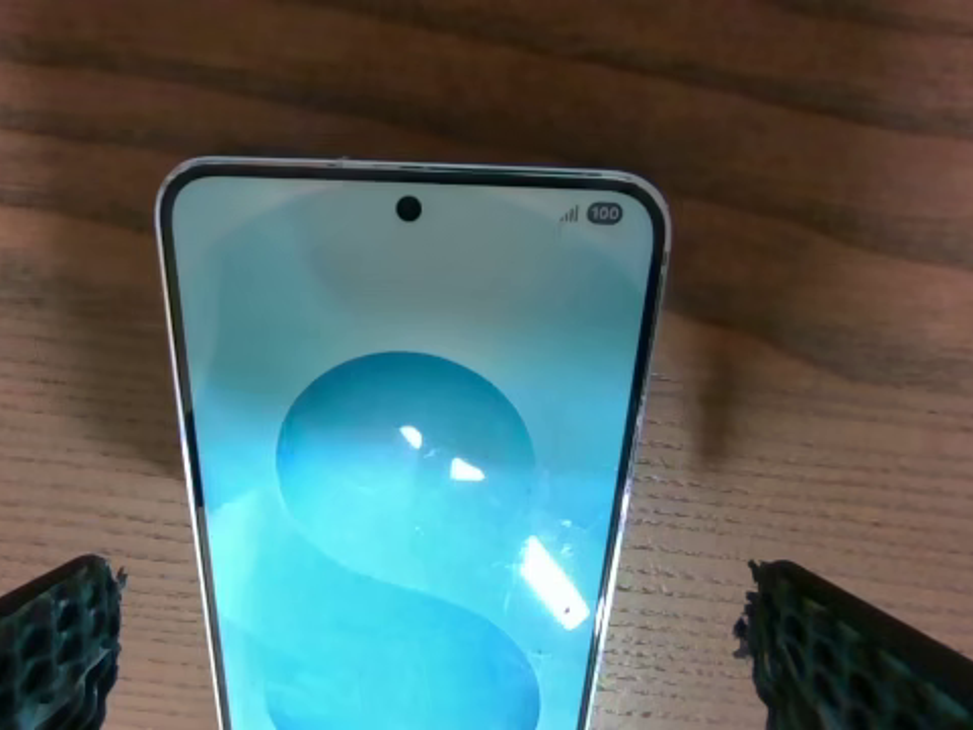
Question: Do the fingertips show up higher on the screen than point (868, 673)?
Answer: yes

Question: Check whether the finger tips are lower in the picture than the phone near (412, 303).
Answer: yes

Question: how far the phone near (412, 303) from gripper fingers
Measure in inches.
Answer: approx. 1.7 inches

